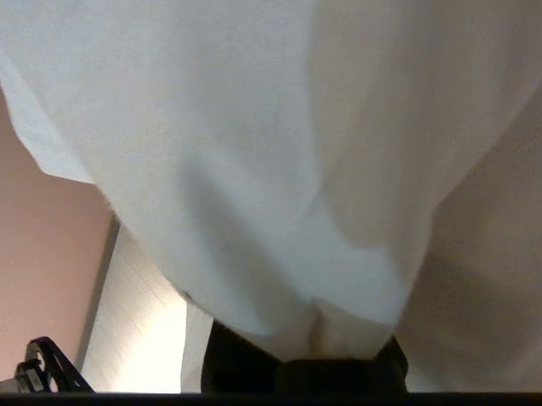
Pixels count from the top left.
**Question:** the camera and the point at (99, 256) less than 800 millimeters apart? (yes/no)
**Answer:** No

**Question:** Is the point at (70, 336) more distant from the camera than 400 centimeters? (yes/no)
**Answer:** No

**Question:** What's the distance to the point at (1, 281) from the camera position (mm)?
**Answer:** It's roughly 1235 millimeters from the lens.

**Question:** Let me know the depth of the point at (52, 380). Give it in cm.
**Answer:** Close to 49.1 centimeters.

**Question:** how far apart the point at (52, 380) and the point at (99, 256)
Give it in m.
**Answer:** It comes to 1.193 meters.

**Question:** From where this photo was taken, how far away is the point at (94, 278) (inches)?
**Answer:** Its depth is about 63.1 inches.

